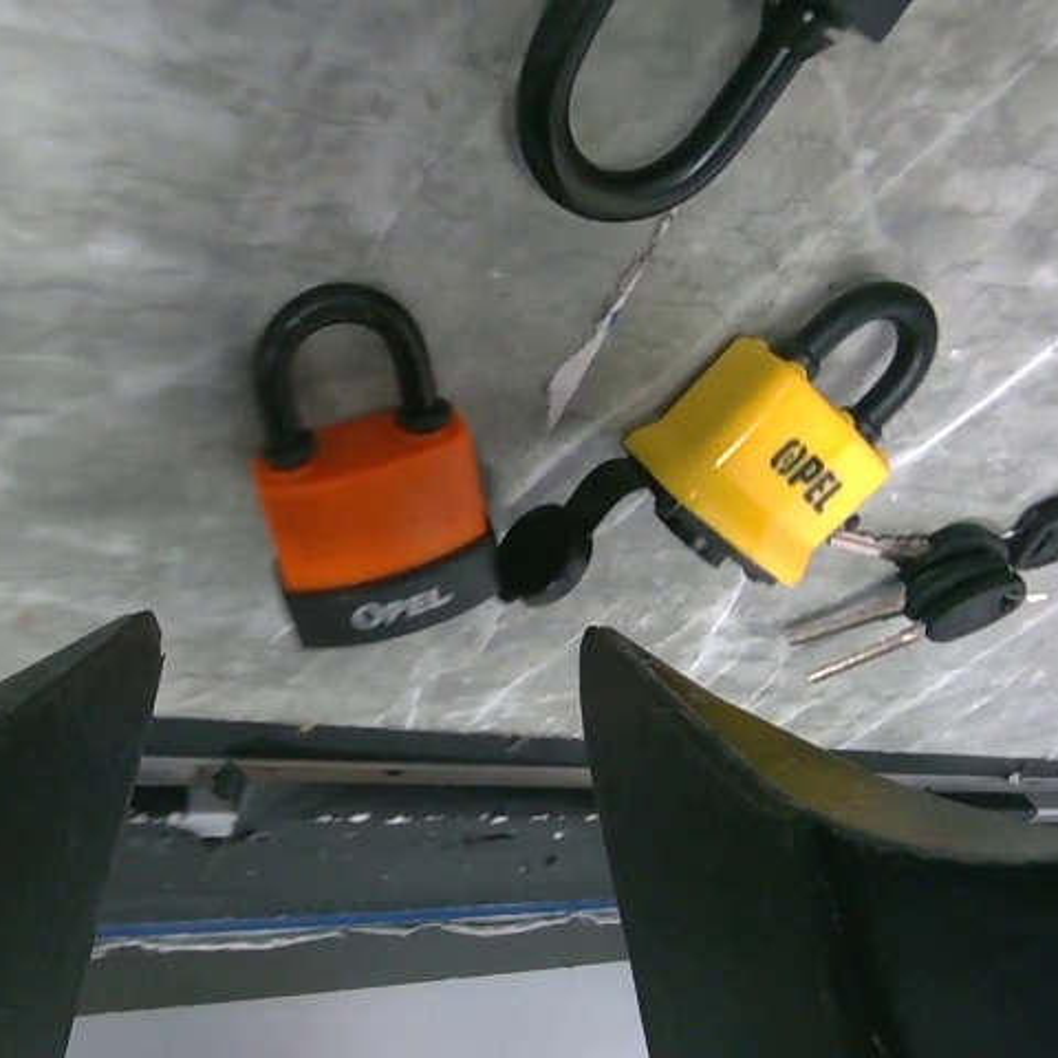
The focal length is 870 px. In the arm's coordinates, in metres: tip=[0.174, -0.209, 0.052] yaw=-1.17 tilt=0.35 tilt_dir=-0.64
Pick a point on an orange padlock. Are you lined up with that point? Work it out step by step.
Orange padlock: pixel (373, 497)
Spot straight below the gripper: (337, 552)
Offset right in the picture ≈ 0.008 m
Offset up in the picture ≈ 0.011 m
Picture right, in the arm's axes = (cos(yaw), sin(yaw)) = (cos(-1.17), sin(-1.17)) = (0.390, -0.921)
Picture up, in the arm's axes = (-sin(yaw), cos(yaw)) = (0.921, 0.390)
Move = offset right × picture right + offset up × picture up = 0.008 × (0.390, -0.921) + 0.011 × (0.921, 0.390) = (0.013, -0.003) m
Target = tip + move = (0.174, -0.209) + (0.013, -0.003) = (0.187, -0.212) m
Length of the move = √(0.013² + (-0.003)²) = 0.013 m
Lined up (within 0.02 m)? 0.013 < 0.02, so yes
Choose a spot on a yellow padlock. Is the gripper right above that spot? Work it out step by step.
Yellow padlock: pixel (754, 468)
Spot straight below the gripper: (337, 552)
Offset right in the picture ≈ 0.084 m
Offset up in the picture ≈ 0.008 m
Picture right, in the arm's axes = (cos(yaw), sin(yaw)) = (cos(-1.17), sin(-1.17)) = (0.390, -0.921)
Picture up, in the arm's axes = (-sin(yaw), cos(yaw)) = (0.921, 0.390)
Move = offset right × picture right + offset up × picture up = 0.084 × (0.390, -0.921) + 0.008 × (0.921, 0.390) = (0.040, -0.074) m
Target = tip + move = (0.174, -0.209) + (0.040, -0.074) = (0.214, -0.283) m
Length of the move = √(0.040² + (-0.074)²) = 0.084 m
Lined up (within 0.02 m)? 0.084 ≥ 0.02, so no
